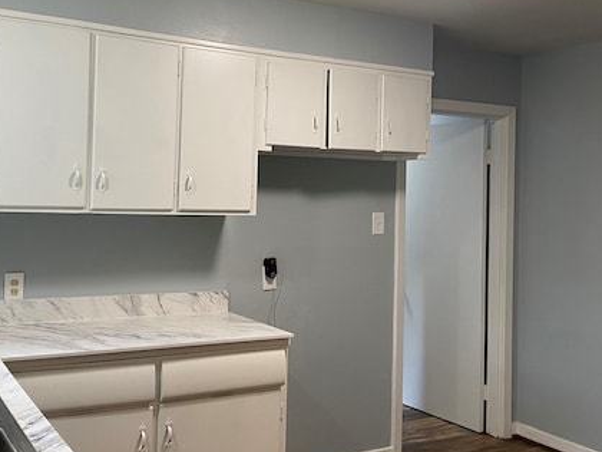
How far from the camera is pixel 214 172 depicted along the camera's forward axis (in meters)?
3.03

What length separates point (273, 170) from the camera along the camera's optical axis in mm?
3561

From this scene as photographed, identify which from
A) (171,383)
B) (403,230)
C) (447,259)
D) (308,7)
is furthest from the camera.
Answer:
(447,259)

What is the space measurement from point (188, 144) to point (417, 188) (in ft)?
8.33

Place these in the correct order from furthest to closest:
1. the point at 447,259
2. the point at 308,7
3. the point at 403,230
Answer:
the point at 447,259 > the point at 403,230 > the point at 308,7

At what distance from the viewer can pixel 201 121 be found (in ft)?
9.78

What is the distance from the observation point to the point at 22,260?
288 cm

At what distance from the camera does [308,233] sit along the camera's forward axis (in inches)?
146

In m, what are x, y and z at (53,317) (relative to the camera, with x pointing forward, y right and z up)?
(2.94, -1.06, -0.39)

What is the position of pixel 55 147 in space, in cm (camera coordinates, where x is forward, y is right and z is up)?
(265, -96, 31)

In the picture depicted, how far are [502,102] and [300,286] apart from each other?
1915 millimetres

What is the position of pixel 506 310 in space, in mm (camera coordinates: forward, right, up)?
(4578, 1295, -531)

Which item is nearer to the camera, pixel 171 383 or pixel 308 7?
pixel 171 383

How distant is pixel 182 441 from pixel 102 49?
159 centimetres

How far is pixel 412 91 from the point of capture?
11.9 ft

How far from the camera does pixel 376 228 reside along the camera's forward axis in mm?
3932

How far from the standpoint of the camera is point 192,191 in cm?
299

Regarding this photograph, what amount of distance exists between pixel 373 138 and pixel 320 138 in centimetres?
31

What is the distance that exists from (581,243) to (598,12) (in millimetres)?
1373

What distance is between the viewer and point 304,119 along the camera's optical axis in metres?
3.27

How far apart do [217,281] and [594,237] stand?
2.25 m

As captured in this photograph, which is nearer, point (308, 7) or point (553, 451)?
point (308, 7)

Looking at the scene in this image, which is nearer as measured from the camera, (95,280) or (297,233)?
(95,280)
